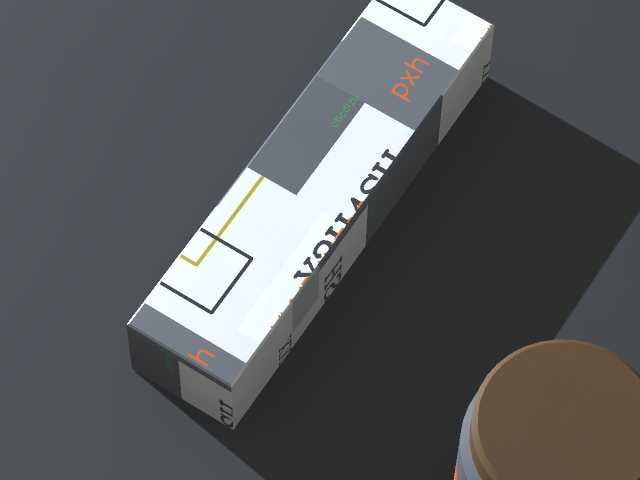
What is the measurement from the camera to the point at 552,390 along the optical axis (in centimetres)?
89.0

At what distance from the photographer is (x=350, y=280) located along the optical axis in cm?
102.5

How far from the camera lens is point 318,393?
1002mm

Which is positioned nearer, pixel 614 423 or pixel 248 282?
pixel 614 423

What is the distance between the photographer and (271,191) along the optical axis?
3.271ft

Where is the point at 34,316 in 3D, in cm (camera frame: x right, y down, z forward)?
(-11.1, 3.0, 101.6)

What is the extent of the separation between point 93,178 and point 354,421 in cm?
14.7

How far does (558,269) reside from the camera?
1.028 metres

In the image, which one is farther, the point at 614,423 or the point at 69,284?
the point at 69,284

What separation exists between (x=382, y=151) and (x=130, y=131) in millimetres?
112

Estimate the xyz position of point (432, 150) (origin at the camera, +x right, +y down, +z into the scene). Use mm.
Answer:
(45, -36, 1049)

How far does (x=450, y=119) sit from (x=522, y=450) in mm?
207

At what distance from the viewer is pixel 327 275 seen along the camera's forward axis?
3.285ft

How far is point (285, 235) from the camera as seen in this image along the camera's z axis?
98.8 cm

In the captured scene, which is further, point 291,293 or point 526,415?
point 291,293

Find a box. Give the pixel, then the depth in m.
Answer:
(308,203), 0.995 m

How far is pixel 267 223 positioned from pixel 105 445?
104 millimetres

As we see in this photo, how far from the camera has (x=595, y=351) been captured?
897 millimetres
